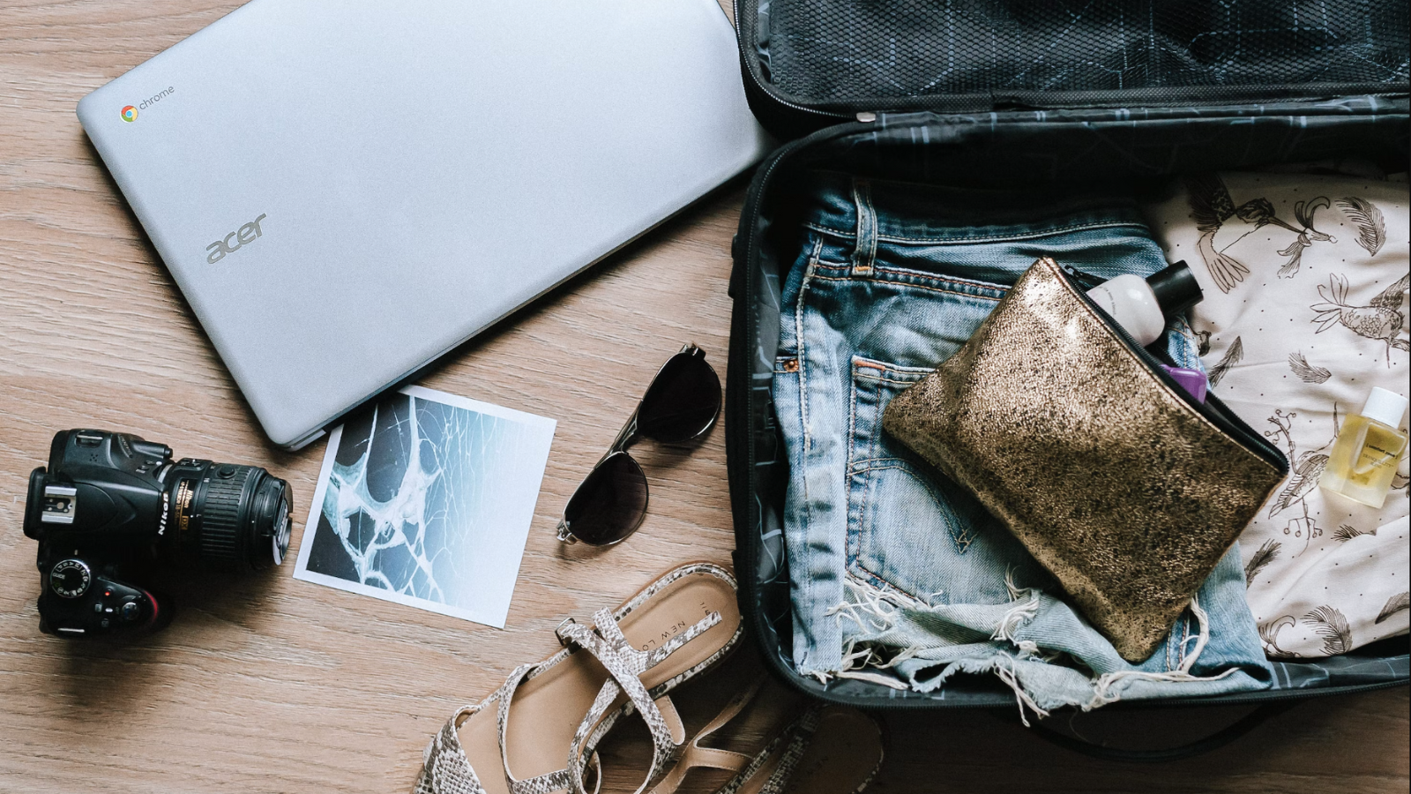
line length the dslr camera at (140, 526) to the sandal insole at (585, 680): 0.262 m
camera depth of pixel (15, 150): 0.559 m
depth of the white lotion bottle at (1147, 300): 0.492 m
est. distance the sunglasses at (655, 422) to the gold glitter pouch at (1091, 457): 0.243 m
